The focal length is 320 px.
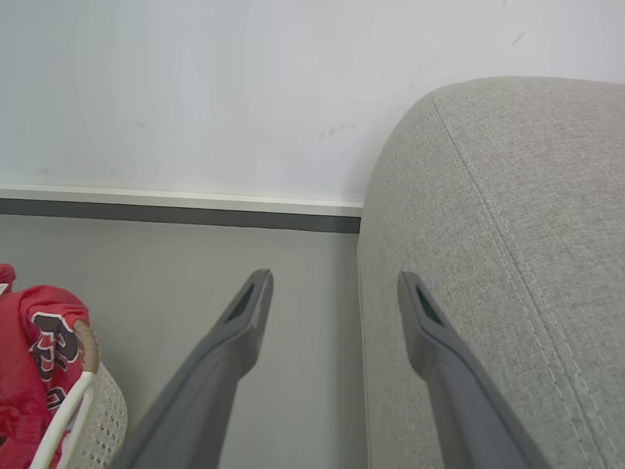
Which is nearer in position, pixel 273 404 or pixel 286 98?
pixel 273 404

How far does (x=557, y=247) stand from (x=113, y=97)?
0.56 meters

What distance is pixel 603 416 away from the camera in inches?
3.54

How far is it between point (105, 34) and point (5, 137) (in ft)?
0.89

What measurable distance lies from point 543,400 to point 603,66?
514 mm

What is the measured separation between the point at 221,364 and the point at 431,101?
0.29 metres

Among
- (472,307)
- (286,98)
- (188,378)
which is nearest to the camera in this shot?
(188,378)

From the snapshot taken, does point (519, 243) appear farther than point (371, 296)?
No

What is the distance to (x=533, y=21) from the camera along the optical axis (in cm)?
37.3

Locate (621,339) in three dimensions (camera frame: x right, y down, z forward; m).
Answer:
(0.114, 0.038, 0.101)

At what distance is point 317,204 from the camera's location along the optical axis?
1.893 feet

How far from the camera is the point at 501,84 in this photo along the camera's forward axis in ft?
0.88

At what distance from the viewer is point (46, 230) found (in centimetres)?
60.5

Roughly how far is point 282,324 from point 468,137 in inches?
14.41

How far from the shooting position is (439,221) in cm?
19.5

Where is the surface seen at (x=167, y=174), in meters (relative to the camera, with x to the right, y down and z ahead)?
(-0.245, -0.101, 0.563)

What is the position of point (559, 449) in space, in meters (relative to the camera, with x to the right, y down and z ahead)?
(0.085, 0.074, 0.093)

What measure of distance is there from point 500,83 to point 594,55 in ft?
0.85

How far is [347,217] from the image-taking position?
589 mm

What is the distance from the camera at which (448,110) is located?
0.854 ft

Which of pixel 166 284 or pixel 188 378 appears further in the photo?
pixel 166 284

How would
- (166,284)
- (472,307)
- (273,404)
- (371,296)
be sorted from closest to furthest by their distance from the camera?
(472,307), (371,296), (273,404), (166,284)

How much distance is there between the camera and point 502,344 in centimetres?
12.6
